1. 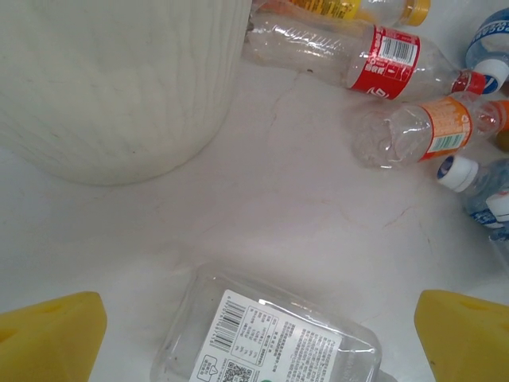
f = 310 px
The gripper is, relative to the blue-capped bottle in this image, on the left.
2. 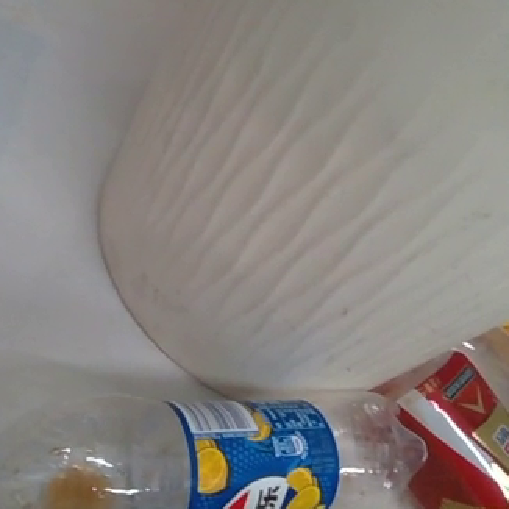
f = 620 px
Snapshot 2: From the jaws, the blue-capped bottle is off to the left as seen in the photo.
